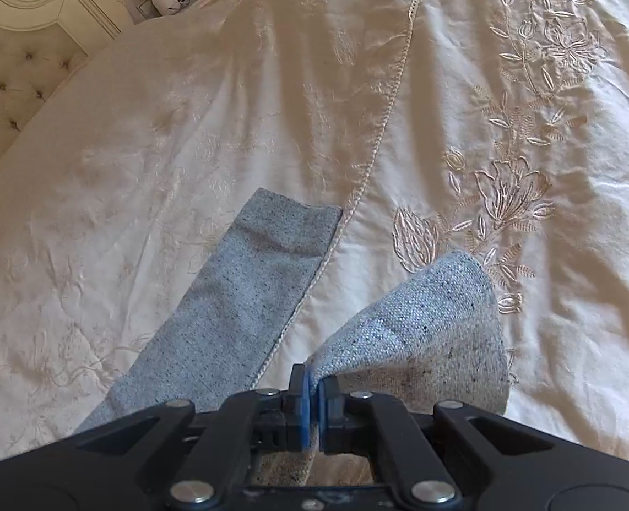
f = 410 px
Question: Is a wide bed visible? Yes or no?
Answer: Yes

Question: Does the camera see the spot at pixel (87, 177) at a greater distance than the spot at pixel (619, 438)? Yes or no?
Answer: Yes

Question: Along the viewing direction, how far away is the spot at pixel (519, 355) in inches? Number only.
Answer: 10.0

